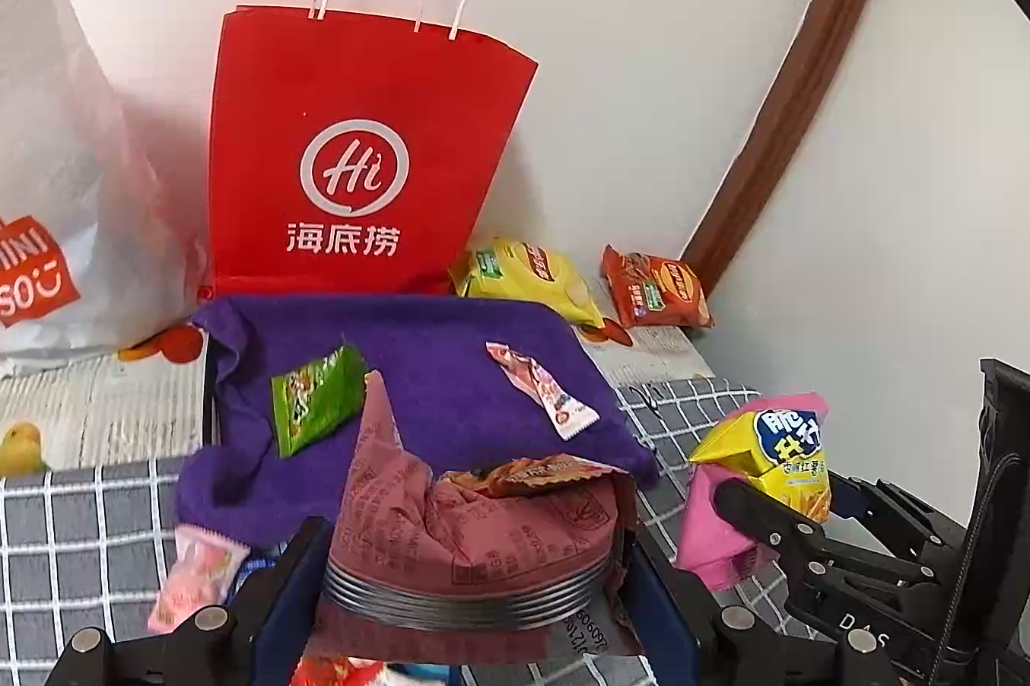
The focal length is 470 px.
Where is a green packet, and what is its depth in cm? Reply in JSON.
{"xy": [314, 398], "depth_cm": 30.3}
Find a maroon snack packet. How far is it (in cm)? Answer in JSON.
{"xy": [473, 522], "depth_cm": 10.1}
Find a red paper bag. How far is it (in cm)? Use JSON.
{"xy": [360, 163], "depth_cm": 31.0}
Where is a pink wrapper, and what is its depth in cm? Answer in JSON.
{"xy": [543, 388], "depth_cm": 40.8}
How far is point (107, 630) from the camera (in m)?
0.188
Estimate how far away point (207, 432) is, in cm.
27.0
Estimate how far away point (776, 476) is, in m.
0.165
